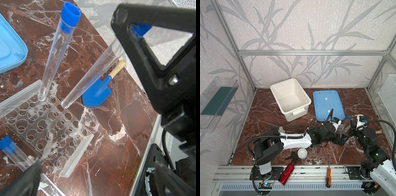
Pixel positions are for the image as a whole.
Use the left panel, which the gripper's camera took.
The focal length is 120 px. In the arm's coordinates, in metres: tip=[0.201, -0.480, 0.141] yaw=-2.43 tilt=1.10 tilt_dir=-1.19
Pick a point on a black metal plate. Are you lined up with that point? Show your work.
Black metal plate: at (140, 190)
Where the gripper would land, going straight down: (53, 174)
Offset right in the picture ≈ 0.188 m
Offset up in the picture ≈ -0.029 m
Picture right, in the arm's axes = (cos(yaw), sin(yaw)) = (cos(-2.43), sin(-2.43)) = (-0.757, -0.653)
Picture up, in the arm's axes = (-sin(yaw), cos(yaw)) = (0.653, -0.757)
Move = offset right * picture right + offset up * picture up = 0.188 * (-0.757, -0.653) + (-0.029) * (0.653, -0.757) = (-0.161, -0.101) m
New position = tip + move = (0.201, -0.480) + (-0.161, -0.101) = (0.040, -0.581) m
Distance to move = sqrt((-0.161)^2 + (-0.101)^2) = 0.190 m
Lined up (within 0.02 m)? 0.190 >= 0.02, so no
